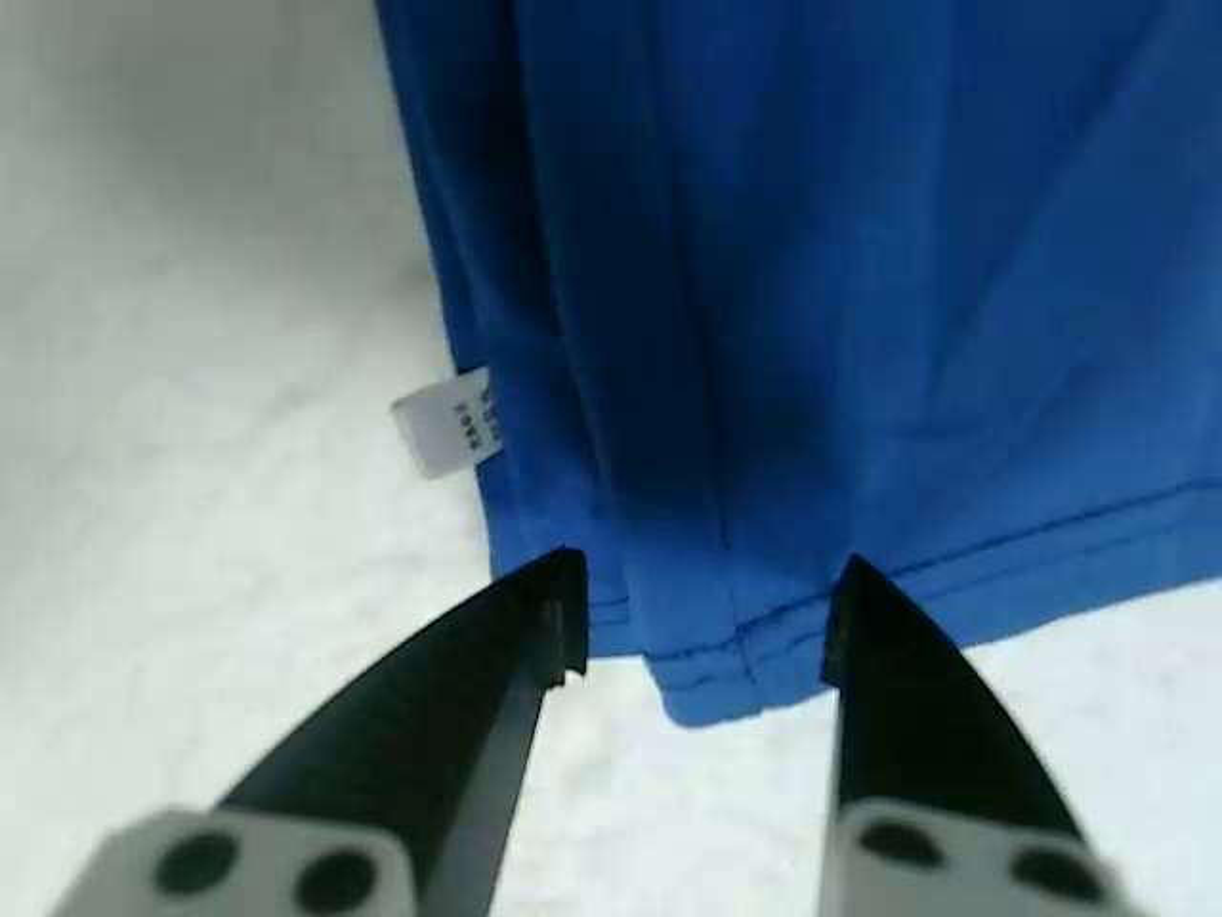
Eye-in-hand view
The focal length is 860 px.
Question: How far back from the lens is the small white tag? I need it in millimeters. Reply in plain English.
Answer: The small white tag lies at roughly 144 millimeters from the camera.

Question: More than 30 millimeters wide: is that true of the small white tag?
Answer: no

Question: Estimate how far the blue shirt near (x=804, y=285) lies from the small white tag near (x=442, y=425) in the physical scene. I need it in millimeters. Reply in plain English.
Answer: The estimated distance from the blue shirt to the small white tag is 63 millimeters.

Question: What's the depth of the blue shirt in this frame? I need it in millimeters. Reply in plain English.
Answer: Judging by eye, the blue shirt is 136 millimeters from the camera.

